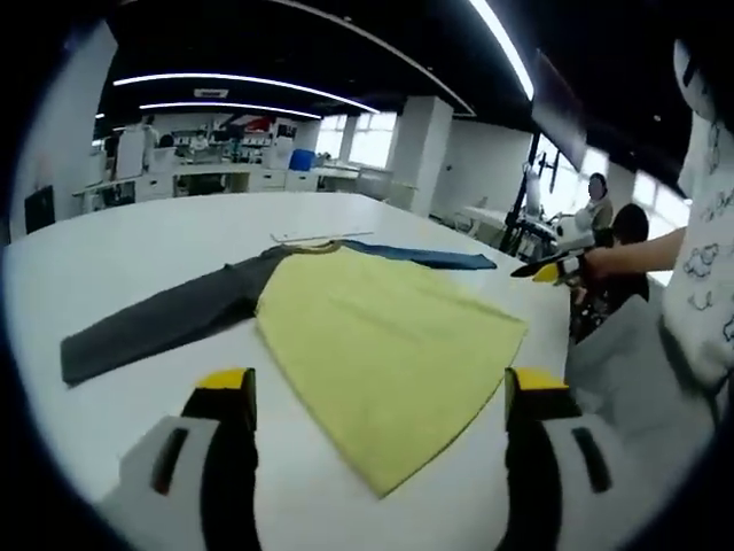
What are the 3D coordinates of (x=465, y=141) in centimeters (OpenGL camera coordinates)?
(199.7, 291.0, -474.3)

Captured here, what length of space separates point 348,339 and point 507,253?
3.431 ft

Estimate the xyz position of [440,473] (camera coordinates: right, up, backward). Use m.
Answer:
(0.051, -0.165, -0.139)

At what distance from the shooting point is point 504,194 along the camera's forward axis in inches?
173.96

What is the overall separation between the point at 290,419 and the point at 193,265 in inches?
12.77

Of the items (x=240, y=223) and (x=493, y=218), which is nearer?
(x=240, y=223)

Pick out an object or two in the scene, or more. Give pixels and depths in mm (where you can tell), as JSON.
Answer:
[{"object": "yellow shirt", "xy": [384, 350], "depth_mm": 269}, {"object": "grey sleeve", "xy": [161, 321]}]

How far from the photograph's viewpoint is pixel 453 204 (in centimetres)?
512.7

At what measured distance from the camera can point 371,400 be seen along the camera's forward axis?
20.1 cm

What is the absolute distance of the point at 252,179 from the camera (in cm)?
203.8

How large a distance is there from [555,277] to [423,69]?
12.915ft

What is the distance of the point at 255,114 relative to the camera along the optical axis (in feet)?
16.54

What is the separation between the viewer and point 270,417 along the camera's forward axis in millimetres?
161

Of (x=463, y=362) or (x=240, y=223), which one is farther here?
(x=240, y=223)

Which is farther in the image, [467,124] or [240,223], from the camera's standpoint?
[467,124]

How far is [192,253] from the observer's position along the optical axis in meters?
0.36

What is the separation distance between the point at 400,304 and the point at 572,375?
313mm

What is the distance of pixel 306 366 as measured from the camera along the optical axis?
0.22m
